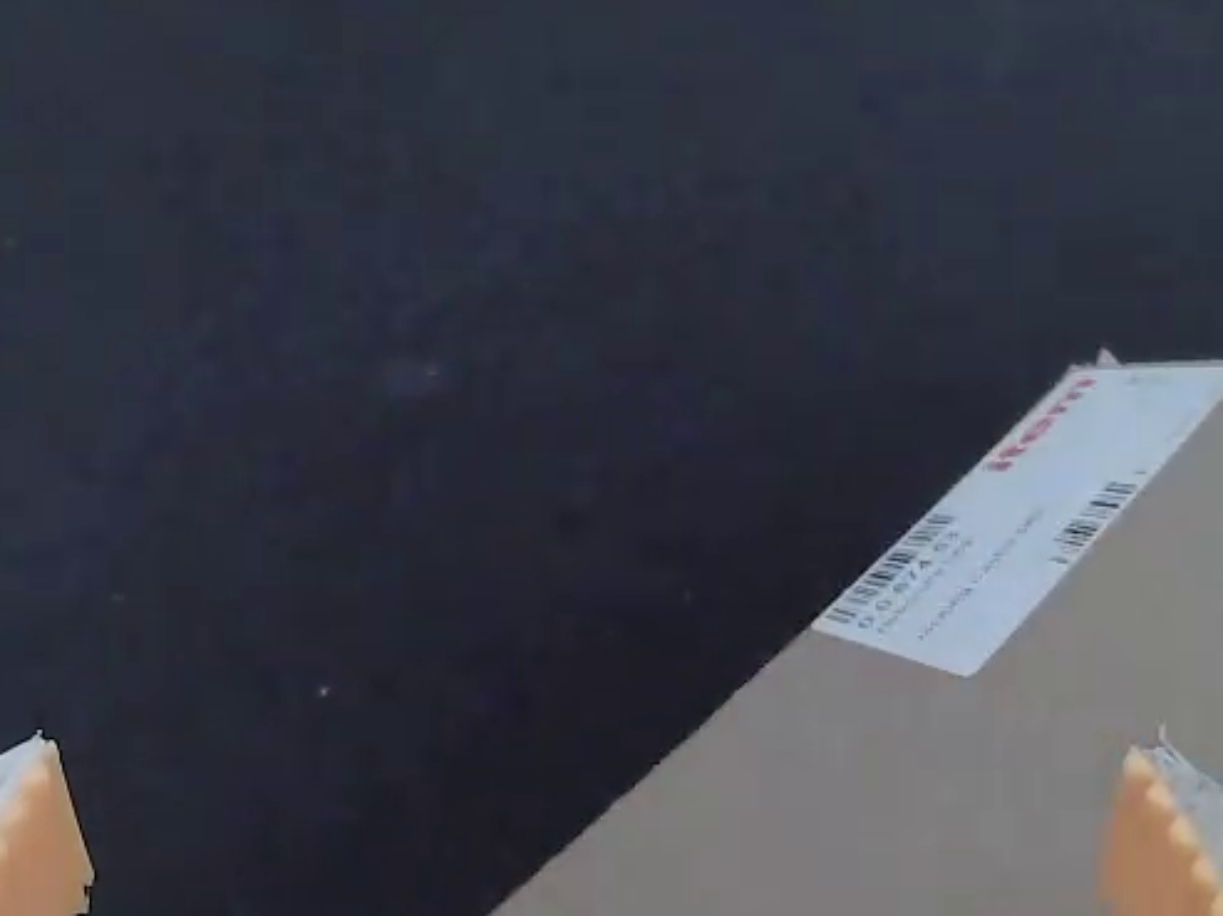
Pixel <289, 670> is 0.0 cm above the work surface.
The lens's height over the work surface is 29.5 cm.
